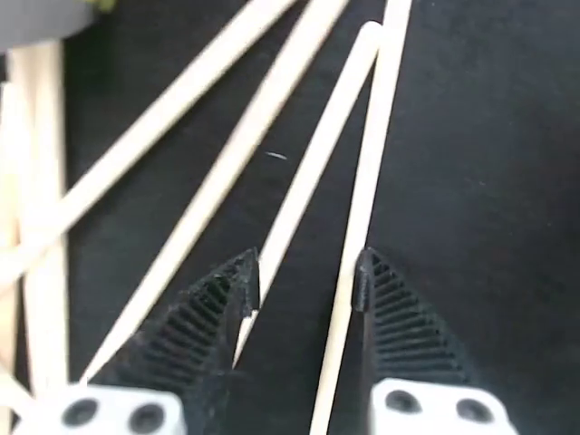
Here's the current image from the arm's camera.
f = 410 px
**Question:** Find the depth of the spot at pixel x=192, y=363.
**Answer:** Approximately 8.9cm.

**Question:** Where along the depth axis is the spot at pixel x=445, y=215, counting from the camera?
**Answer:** Approximately 12.5cm.

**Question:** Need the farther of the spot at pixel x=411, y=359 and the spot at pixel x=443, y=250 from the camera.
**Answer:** The spot at pixel x=443, y=250.

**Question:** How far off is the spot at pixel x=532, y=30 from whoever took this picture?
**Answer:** Approximately 10.9cm.

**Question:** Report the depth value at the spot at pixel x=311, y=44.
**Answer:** Approximately 10.9cm.

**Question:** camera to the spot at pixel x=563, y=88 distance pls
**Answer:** Approximately 11.4cm.

